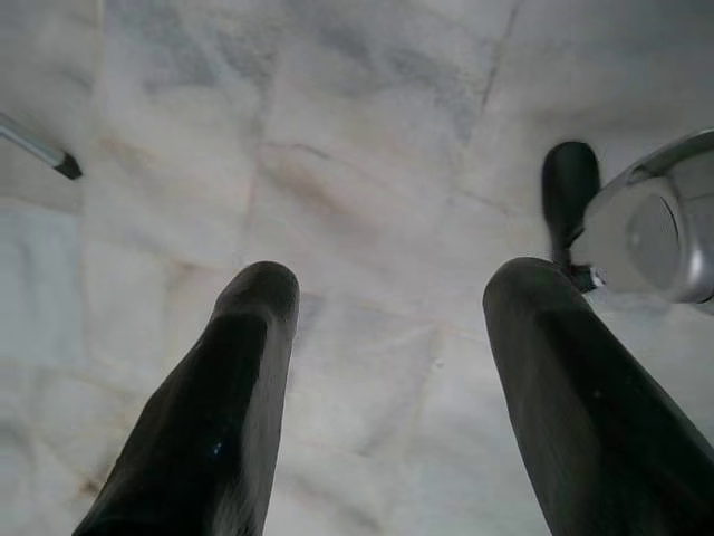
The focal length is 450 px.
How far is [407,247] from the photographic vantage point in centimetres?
59.9

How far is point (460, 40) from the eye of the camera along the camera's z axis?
533 millimetres

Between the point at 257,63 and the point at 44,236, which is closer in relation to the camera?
the point at 257,63

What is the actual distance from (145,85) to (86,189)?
183 mm

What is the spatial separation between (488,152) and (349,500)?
56.1cm

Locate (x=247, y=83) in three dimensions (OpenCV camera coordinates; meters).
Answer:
(-0.143, -0.243, 0.578)

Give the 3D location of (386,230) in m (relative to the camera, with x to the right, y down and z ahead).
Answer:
(0.038, -0.054, 0.598)

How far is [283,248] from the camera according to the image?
625 millimetres

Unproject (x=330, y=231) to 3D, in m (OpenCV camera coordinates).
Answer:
(-0.036, -0.054, 0.609)

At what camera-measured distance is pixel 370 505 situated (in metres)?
0.707

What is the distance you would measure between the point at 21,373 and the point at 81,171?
42.4 cm

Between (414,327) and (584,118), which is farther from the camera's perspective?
(414,327)

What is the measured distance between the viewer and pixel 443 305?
61.2cm

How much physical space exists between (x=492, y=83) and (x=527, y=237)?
0.194 m

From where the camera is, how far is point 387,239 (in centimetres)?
60.1

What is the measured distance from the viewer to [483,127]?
552 mm

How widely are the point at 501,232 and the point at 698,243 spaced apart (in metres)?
0.357

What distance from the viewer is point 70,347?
0.785m

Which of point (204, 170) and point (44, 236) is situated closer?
point (204, 170)

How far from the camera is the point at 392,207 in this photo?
1.934 feet

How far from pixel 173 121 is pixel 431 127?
34.4 cm
